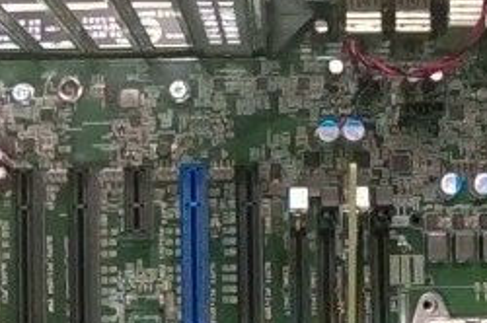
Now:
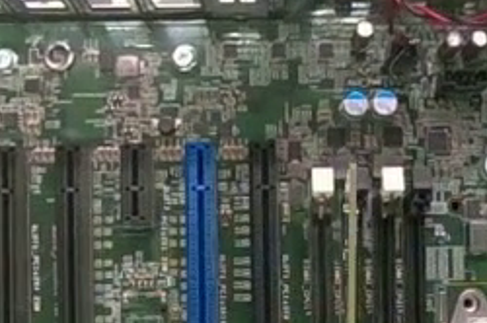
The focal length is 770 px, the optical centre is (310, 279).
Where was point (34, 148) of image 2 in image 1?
[48, 170]
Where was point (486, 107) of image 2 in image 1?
[442, 134]
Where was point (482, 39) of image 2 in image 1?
[438, 75]
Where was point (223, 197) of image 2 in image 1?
[213, 212]
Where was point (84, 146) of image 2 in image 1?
[92, 168]
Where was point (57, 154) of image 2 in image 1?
[69, 175]
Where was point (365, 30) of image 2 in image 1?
[336, 67]
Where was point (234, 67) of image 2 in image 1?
[223, 98]
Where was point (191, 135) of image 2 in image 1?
[185, 158]
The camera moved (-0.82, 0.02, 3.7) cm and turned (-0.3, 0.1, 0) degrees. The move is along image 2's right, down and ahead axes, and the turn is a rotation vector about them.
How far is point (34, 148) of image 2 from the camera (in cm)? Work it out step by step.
In image 1: (48, 170)
Lens distortion: small
Corrected for the turn = (48, 170) rotated by (0.3, -0.1, 0) degrees = (46, 166)
Disparity in y = 166 - 148 = 18 px
Pixels from centre = 166 - 279 = -113 px
Depth = (focal length × move down - pixels from centre × move ahead) / disparity = (770 × 0.02 - (-113) × 3.7) / 18 = (15.4 - (-418.1)) / 18 = 433.5 / 18 = 24.1 cm
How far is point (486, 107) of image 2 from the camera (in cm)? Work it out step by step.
In image 1: (442, 134)
Lens distortion: small
Corrected for the turn = (442, 134) rotated by (0.3, -0.1, 0) degrees = (441, 130)
Disparity in x = 441 - 486 = -45 px
Pixels from centre = 441 - 310 = 131 px
Depth = (focal length × move right - pixels from centre × move ahead) / disparity = (770 × (-0.82) - 131 × 3.7) / (-45) = (-631.4 - 484.7) / (-45) = -1116.1 / (-45) = 24.8 cm
